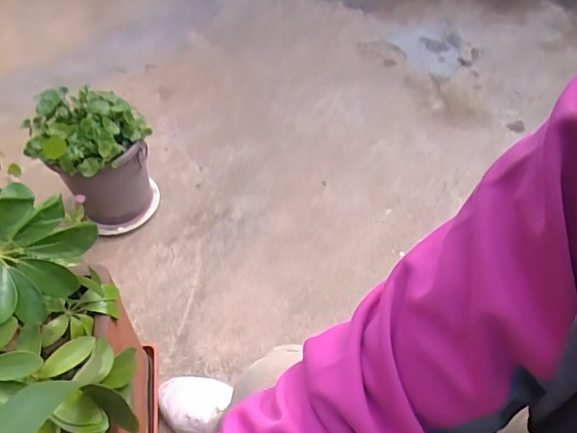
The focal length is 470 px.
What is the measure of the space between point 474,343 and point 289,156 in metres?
1.02

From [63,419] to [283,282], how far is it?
57.3 centimetres

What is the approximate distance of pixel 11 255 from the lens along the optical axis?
43.7cm

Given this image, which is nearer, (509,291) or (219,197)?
(509,291)

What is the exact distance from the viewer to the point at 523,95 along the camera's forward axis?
133.6cm

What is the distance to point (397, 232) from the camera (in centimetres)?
103.2

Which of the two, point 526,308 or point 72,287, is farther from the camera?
point 72,287

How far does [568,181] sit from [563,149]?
14 mm

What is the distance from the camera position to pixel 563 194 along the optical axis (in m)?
0.20

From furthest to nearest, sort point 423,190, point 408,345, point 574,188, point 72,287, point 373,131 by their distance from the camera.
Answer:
point 373,131 > point 423,190 > point 72,287 > point 408,345 > point 574,188

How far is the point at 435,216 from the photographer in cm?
105.5

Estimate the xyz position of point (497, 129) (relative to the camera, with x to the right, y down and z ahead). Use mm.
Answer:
(561, -235, 1251)

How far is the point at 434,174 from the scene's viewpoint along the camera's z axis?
114.3cm

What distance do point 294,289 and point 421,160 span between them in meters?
0.48

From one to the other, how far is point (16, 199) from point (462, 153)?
40.98 inches

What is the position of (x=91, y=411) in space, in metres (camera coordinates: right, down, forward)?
(-0.196, 0.194, 0.463)

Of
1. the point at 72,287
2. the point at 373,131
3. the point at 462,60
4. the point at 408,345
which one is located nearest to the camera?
the point at 408,345

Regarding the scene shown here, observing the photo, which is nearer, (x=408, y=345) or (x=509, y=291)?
(x=509, y=291)

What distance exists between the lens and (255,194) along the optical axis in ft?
3.71

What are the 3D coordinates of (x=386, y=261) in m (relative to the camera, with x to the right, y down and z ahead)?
(0.208, 0.096, 0.993)

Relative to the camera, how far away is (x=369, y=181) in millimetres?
1115

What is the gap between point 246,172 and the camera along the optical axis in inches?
47.82

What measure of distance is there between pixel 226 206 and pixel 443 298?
898 millimetres
